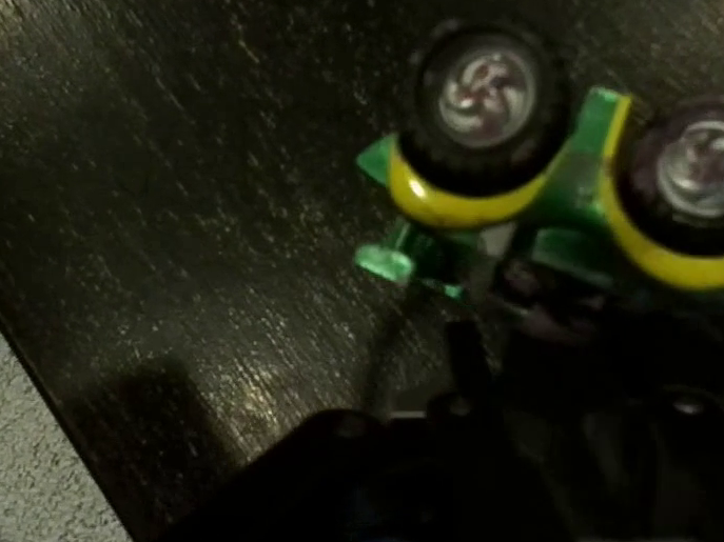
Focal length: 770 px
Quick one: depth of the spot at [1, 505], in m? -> 0.684 m.
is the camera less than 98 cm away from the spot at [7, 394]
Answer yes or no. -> Yes.
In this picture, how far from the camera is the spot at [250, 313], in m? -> 0.206 m.
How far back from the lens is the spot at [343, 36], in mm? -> 206 mm.
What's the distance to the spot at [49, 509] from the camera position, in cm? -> 67.0 cm.
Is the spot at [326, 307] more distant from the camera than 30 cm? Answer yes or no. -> No.
